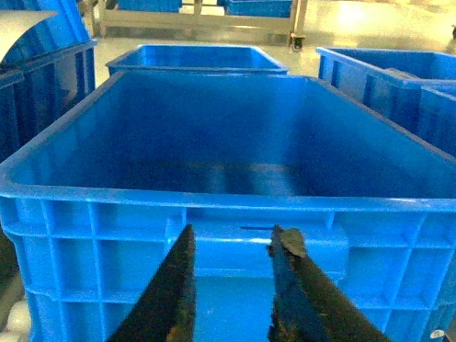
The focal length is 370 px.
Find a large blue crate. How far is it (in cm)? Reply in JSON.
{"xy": [233, 60], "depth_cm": 101.0}
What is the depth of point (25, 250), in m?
0.222
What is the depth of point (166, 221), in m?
0.210
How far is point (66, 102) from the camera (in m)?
0.819
